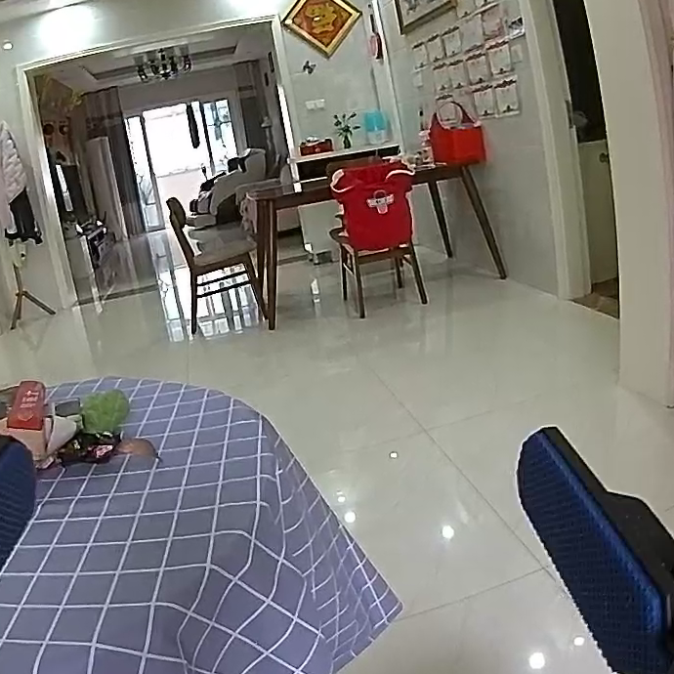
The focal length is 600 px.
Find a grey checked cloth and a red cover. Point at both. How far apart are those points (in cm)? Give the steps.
Grey checked cloth: pixel (174, 610), depth ≈ 32.3 cm
Red cover: pixel (374, 194), depth ≈ 294.7 cm
Offset across the image ≈ 78.9 cm
Depth offset = 294.7 - 32.3 = 262.4 cm
Distance = √(offset across the image² + depth offset²) = √(78.9² + 262.4²) = 274.0 cm
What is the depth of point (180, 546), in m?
0.385
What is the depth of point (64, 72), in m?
4.756
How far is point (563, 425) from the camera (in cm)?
162.6
